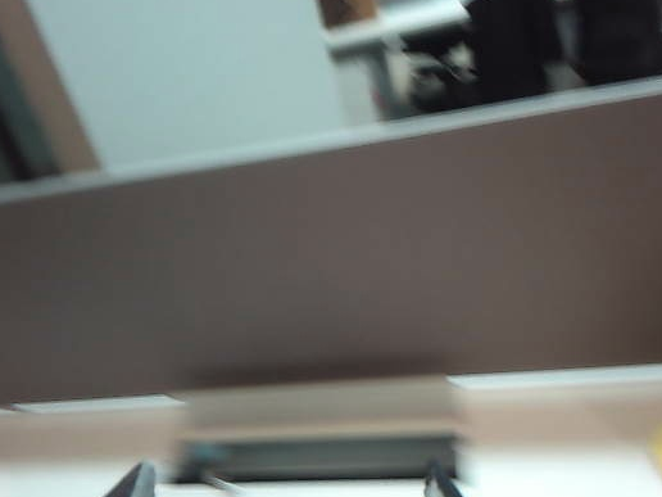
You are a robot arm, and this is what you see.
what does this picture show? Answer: a blurry view of a broad brownish-grey panel, with a pale surface and a dark strip below it and dark shapes in the background at the upper right.
Give the depth of the partition panel at column 350, row 263 relative to the camera. Answer: 65.9cm
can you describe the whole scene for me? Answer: it's a blurry, tilted view dominated by a wide brownish-grey panel with a pale top edge. above it there's a light wall or board and some dark shapes at the upper right, and below it there's a pale surface with a dark grey strip-like object. two dark gripper tips poke in at the bottom edge.
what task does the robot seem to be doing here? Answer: it's not clear, since the image is blurry and the gripper isn't visibly holding anything.
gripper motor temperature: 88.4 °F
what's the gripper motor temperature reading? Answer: 88.4 °F
